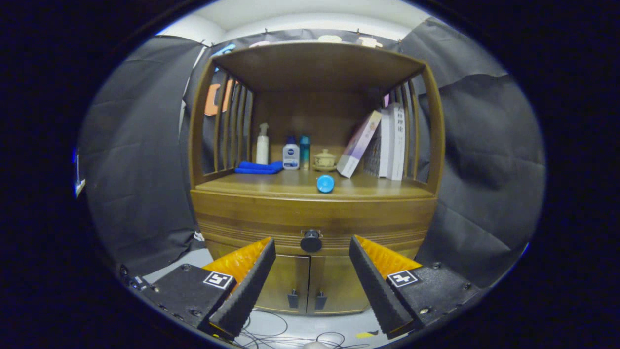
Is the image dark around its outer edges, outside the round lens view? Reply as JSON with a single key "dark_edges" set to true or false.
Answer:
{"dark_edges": true}
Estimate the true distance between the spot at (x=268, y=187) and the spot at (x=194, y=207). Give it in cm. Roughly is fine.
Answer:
19 centimeters
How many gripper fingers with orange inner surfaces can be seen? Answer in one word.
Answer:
Two
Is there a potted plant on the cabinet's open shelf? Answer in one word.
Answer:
No
